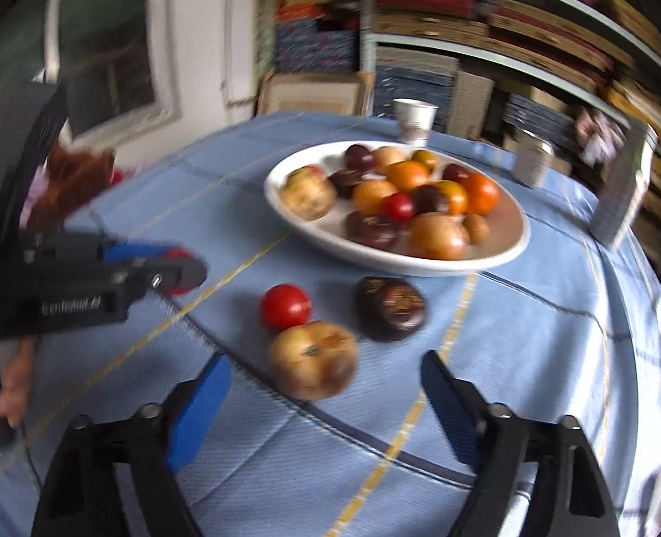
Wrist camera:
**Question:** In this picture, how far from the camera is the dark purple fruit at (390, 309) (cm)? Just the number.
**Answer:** 15.6

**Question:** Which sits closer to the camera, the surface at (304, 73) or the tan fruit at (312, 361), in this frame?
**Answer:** tan fruit at (312, 361)

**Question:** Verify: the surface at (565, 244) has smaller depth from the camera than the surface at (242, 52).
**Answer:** yes

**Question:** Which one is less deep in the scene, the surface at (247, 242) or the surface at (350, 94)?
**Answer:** surface at (247, 242)

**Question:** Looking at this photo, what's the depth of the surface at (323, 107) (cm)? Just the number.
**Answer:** 124.2

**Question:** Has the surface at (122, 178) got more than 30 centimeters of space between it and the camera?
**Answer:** yes

